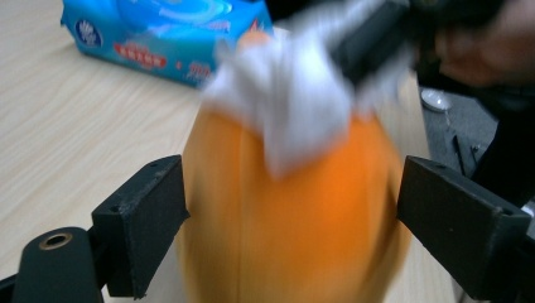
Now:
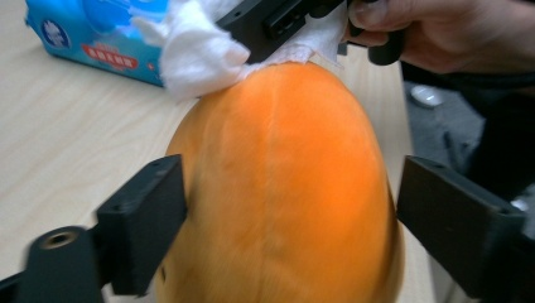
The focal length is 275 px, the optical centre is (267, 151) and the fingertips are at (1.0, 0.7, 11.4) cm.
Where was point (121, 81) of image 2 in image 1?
[149, 78]
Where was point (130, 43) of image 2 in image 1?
[161, 43]
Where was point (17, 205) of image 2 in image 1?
[60, 192]
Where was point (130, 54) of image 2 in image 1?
[159, 54]
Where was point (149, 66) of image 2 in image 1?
[177, 65]
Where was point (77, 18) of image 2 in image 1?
[111, 19]
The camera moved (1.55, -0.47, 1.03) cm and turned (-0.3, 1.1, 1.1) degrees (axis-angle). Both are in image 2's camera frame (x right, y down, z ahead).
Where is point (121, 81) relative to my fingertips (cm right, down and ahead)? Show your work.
In image 1: (149, 78)
Lens distortion: small
Corrected for the turn = (149, 78) rotated by (0.3, -1.1, -1.1) degrees = (141, 78)
Disparity in x = 141 − 121 = 20 px
Pixels from centre = 141 − 267 = -126 px
Depth = (focal length × move right − pixels from centre × move ahead) ÷ disparity = (275 × 1.55 − (-126) × 1.03) ÷ 20 = (426.25 − (-129.78)) ÷ 20 = 556.03 ÷ 20 = 27.8 cm
Right of the camera ≈ -14.9 cm
Down from the camera ≈ -7.2 cm
From the fingertips = (right, down, depth) − fingertips = (-14.9, -7.2, 27.8) − (1.0, 0.7, 11.4) = (-15.9, -7.9, 16.4) cm
Between the fingers? no
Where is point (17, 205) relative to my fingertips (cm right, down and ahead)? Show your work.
In image 1: (60, 192)
Lens distortion: small
Corrected for the turn = (60, 192) rotated by (0.3, -1.1, -1.1) degrees = (53, 195)
Disparity in x = 53 − 17 = 36 px
Pixels from centre = 53 − 267 = -214 px
Depth = (focal length × move right − pixels from centre × move ahead) ÷ disparity = (275 × 1.55 − (-214) × 1.03) ÷ 36 = (426.25 − (-220.42)) ÷ 36 = 646.67 ÷ 36 = 18.0 cm
Right of the camera ≈ -16.6 cm
Down from the camera ≈ 3.5 cm
From the fingertips = (right, down, depth) − fingertips = (-16.6, 3.5, 18.0) − (1.0, 0.7, 11.4) = (-17.6, 2.8, 6.6) cm
Between the fingers? no
